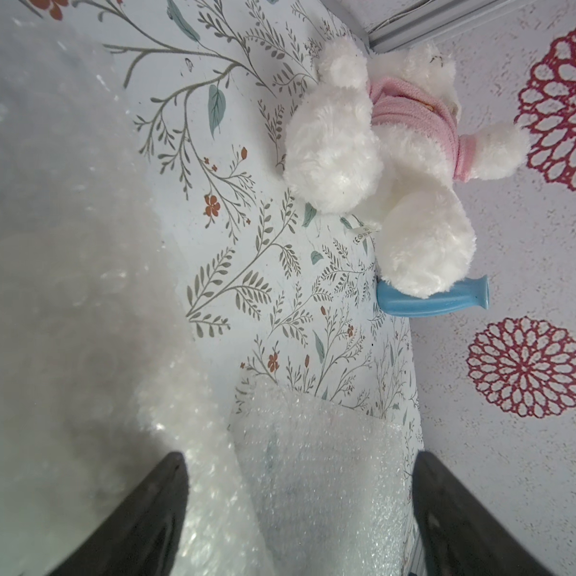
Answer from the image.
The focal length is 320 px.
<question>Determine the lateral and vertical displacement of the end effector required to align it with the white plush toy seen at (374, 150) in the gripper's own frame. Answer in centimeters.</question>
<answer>right by 5 cm and up by 7 cm</answer>
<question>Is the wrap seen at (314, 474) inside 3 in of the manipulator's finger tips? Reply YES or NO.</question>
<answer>NO</answer>
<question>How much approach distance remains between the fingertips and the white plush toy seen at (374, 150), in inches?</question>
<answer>7 in</answer>
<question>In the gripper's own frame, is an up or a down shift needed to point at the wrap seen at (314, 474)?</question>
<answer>down</answer>
